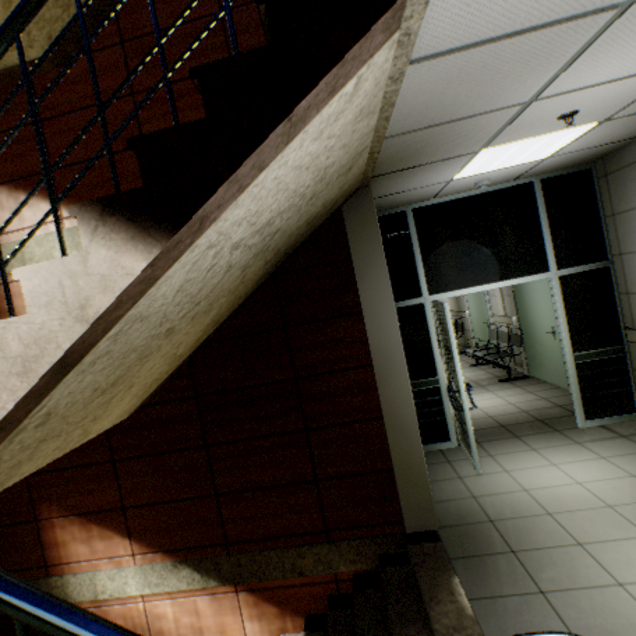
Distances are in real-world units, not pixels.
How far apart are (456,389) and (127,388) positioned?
3989 millimetres

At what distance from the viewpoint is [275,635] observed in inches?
172

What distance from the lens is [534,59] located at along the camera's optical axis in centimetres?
247

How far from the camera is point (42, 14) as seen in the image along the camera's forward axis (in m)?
3.63

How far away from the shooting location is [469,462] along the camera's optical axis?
18.5 feet

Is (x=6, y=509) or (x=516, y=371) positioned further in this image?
(x=516, y=371)

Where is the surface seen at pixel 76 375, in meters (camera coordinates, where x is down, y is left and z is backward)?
(0.26, 1.08, -1.88)

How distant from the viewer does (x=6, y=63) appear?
3.91 m

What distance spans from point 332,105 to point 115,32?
3.69m

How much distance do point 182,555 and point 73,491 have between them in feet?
4.31

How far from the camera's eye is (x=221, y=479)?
170 inches

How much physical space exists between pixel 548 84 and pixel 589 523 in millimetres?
3447

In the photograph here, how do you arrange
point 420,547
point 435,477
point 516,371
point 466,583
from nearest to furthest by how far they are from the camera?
point 466,583 → point 420,547 → point 435,477 → point 516,371

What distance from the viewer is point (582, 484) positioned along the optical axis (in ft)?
15.4

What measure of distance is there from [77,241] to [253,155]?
11.4 ft

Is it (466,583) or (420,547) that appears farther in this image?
(420,547)

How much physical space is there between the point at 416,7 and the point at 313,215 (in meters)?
1.82

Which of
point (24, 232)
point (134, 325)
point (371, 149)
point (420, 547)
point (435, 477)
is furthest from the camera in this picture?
point (435, 477)

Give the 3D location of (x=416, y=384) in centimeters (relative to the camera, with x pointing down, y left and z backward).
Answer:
(90, -129, -621)

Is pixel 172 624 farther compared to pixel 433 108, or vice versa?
pixel 172 624

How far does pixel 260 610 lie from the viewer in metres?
4.37

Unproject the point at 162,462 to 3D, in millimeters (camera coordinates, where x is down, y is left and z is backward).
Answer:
(1455, 1578, -4331)

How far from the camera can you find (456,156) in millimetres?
4165
